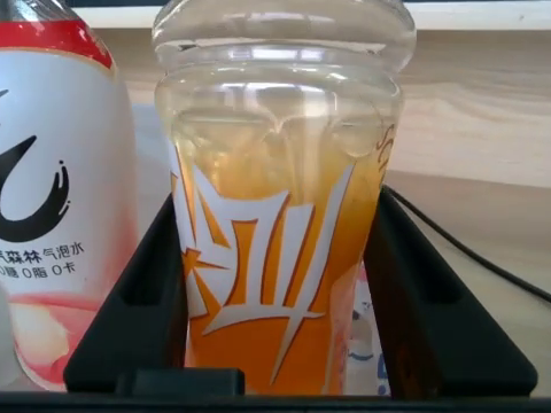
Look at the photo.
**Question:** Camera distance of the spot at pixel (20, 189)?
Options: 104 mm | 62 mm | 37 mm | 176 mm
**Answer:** 104 mm

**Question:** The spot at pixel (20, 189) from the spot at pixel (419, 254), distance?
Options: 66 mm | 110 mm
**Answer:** 110 mm

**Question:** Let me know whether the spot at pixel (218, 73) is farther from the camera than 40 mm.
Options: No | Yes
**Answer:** Yes

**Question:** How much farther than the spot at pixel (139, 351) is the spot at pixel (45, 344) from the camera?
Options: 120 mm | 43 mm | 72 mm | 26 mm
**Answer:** 72 mm

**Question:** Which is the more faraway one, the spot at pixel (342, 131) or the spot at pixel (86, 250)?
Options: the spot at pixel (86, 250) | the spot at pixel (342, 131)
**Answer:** the spot at pixel (86, 250)

